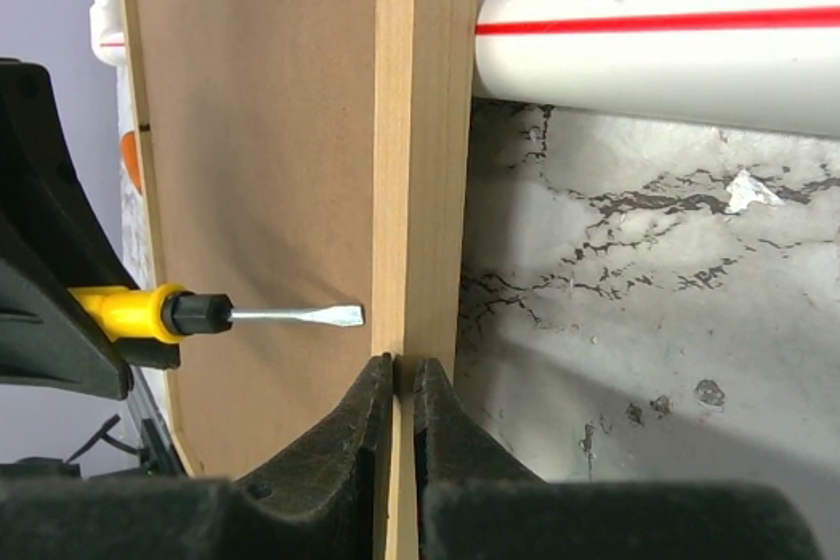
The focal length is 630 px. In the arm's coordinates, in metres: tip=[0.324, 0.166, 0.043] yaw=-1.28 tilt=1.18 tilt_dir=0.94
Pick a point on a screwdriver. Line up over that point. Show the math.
Screwdriver: at (167, 315)
Going straight down, the gripper lands at: (410, 371)
Gap right in the picture ≈ -0.079 m
Gap up in the picture ≈ 0.011 m
Picture right, in the arm's axes = (cos(yaw), sin(yaw)) = (cos(-1.28), sin(-1.28)) = (0.287, -0.958)
Picture up, in the arm's axes = (-sin(yaw), cos(yaw)) = (0.958, 0.287)
Move = gap right * picture right + gap up * picture up = -0.079 * (0.287, -0.958) + 0.011 * (0.958, 0.287) = (-0.012, 0.079) m
Target = tip + move = (0.324, 0.166) + (-0.012, 0.079) = (0.312, 0.245) m
Length of the move = sqrt((-0.012)^2 + 0.079^2) = 0.080 m
Lined up already (within 0.02 m)? 0.080 >= 0.02, so no
